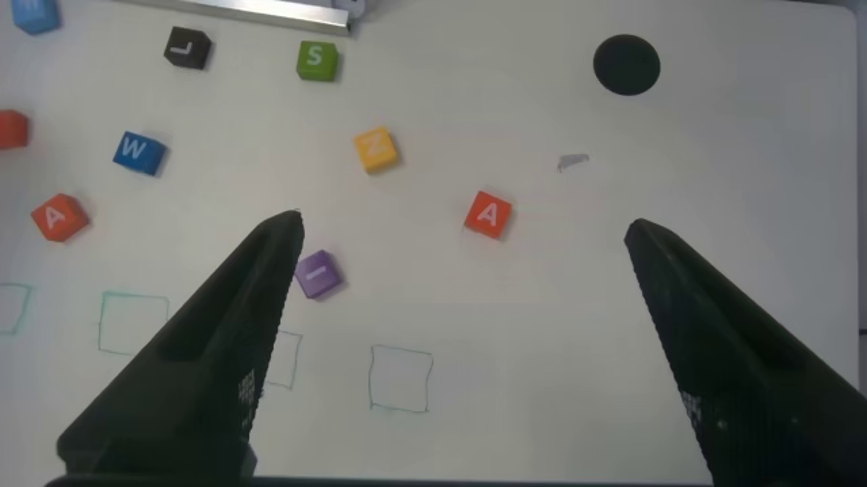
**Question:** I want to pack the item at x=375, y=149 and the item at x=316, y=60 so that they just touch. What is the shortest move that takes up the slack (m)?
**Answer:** About 0.061 m

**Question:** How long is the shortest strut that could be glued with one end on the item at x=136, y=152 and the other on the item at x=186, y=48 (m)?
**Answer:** About 0.072 m

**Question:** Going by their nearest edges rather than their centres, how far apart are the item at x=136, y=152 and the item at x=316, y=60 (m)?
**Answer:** About 0.133 m

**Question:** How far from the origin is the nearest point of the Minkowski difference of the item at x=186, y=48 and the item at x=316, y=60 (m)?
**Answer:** About 0.086 m

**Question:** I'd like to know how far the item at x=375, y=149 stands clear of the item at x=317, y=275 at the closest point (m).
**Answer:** About 0.076 m

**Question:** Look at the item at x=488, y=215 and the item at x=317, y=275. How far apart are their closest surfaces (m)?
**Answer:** About 0.110 m

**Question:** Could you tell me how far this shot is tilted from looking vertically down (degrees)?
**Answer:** About 9°

